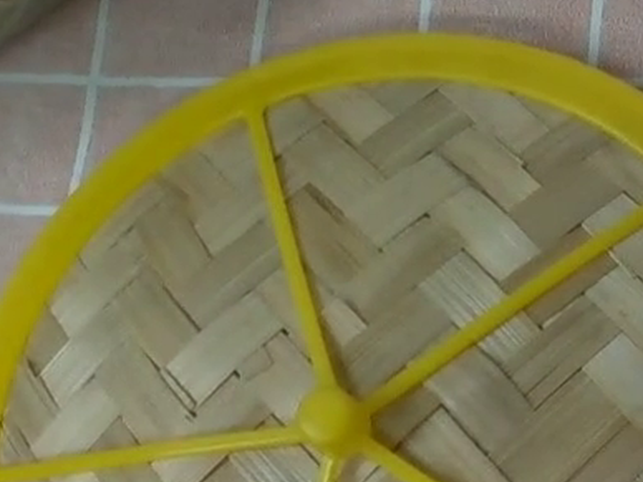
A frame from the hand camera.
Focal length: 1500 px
Give the depth of the lid at <411, 290> relative to the camera. Spell it out.
Thirty-six centimetres
Give me the depth of the spot at <120, 171>. Spell it out.
Forty-one centimetres
Distance of the spot at <123, 5> from the lens? Spell it out.
Forty-four centimetres
Would you say the spot at <516, 476> or the spot at <105, 262> is farther from the camera?
The spot at <105, 262>
What is the distance between the camera and the spot at <332, 249>? Spell it out.
Thirty-seven centimetres
From where this photo was taken, how far away is the spot at <342, 151>? Spell it out.
Thirty-nine centimetres
